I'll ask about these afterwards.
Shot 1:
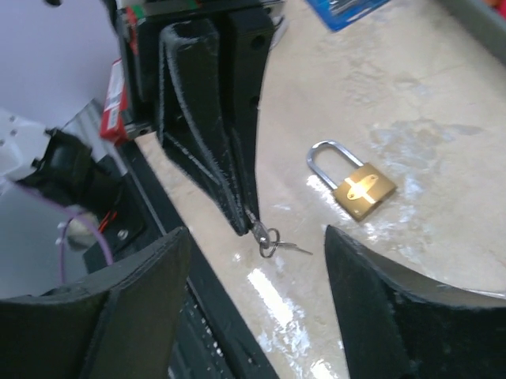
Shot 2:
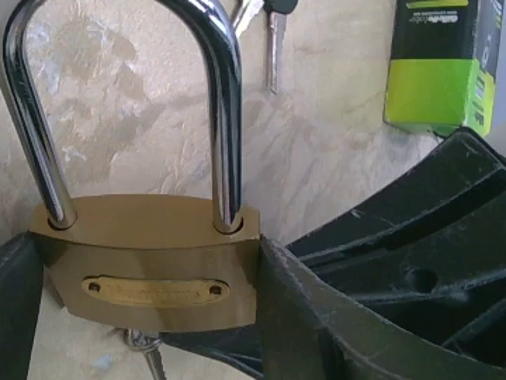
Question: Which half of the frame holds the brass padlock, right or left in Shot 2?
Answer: left

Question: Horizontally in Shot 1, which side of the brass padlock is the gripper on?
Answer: left

